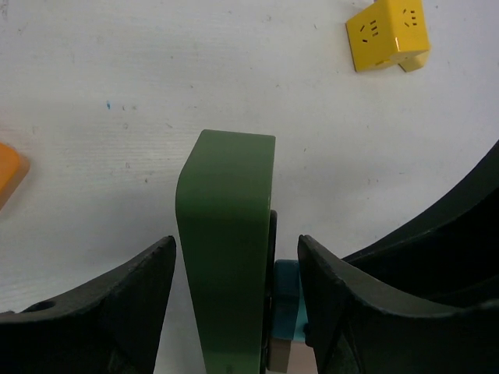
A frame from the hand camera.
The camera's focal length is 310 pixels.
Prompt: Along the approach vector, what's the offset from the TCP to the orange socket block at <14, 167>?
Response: Around 4.9 centimetres

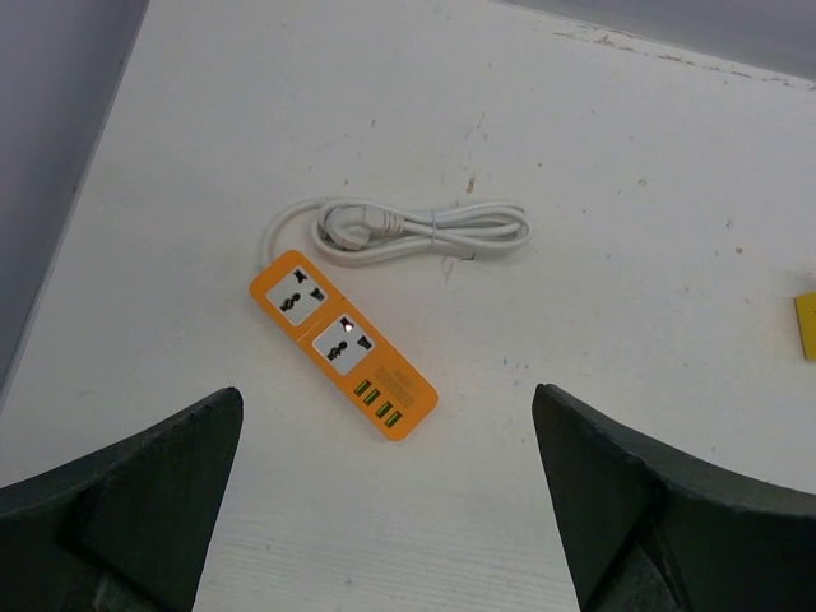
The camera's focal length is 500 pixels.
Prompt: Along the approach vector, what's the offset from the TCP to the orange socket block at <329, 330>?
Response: Around 14.8 centimetres

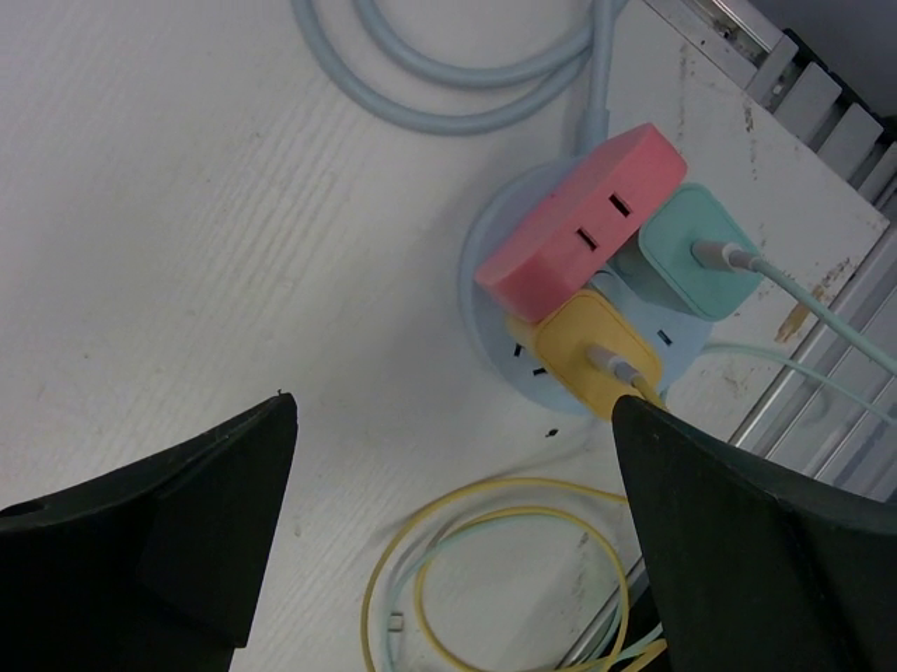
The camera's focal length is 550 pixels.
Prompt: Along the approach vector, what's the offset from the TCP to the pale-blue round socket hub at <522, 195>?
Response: Around 10.2 centimetres

